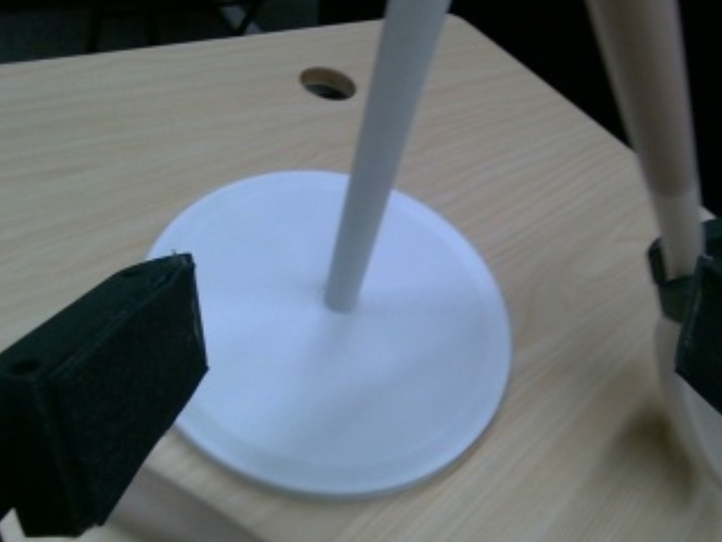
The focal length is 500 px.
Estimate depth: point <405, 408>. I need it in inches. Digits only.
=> 9.9
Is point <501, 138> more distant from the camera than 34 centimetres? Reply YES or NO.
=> YES
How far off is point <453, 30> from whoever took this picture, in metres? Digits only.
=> 0.564
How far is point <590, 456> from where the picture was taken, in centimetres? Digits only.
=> 26.5
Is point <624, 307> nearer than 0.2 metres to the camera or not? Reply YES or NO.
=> NO
